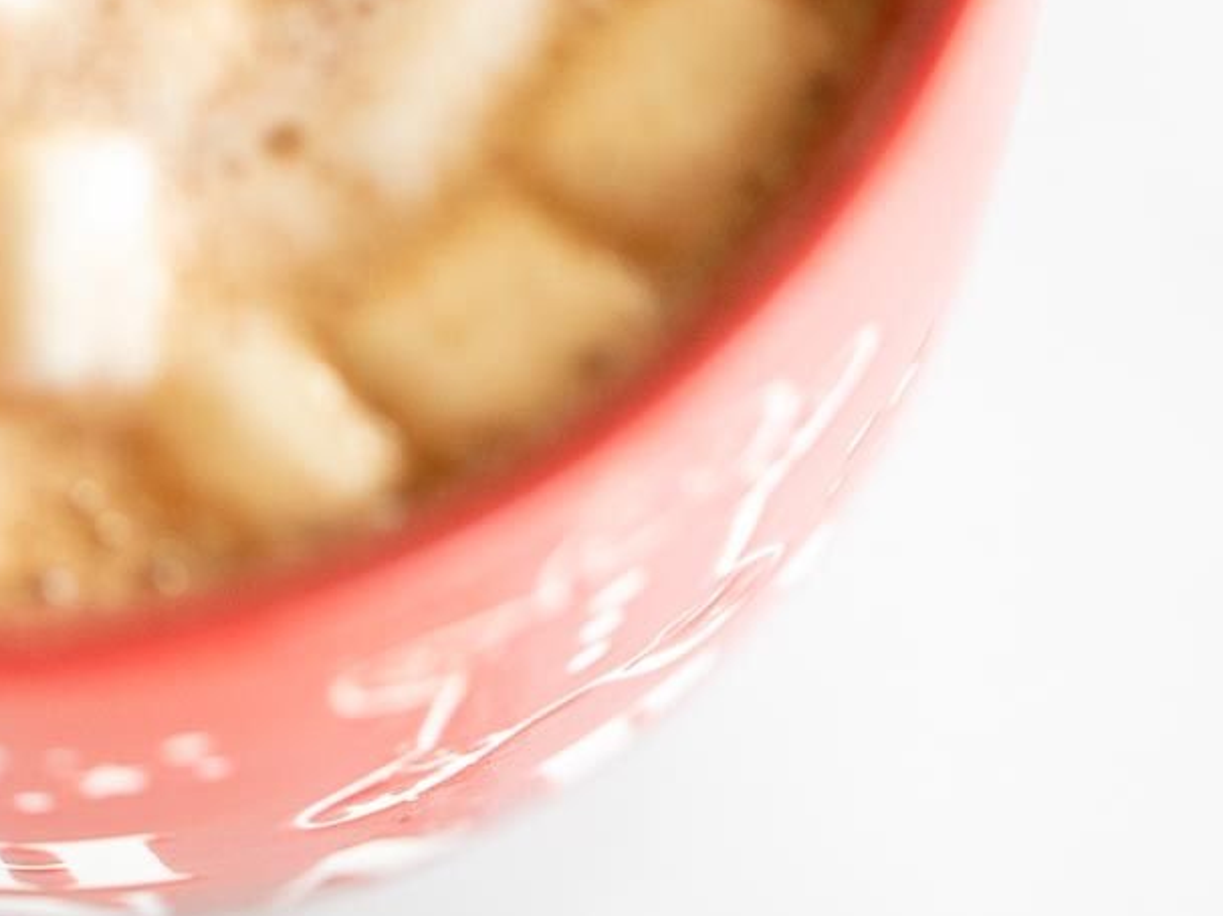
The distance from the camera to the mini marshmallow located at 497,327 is 23.7 cm.
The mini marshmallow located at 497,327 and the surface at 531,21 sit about 1.5 cm from each other.
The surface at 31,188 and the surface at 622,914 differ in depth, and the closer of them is the surface at 31,188.
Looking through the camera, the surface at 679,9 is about 24.0 cm away.
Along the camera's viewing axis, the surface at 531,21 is 24.2 cm out.
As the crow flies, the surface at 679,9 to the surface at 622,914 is 6.7 cm.
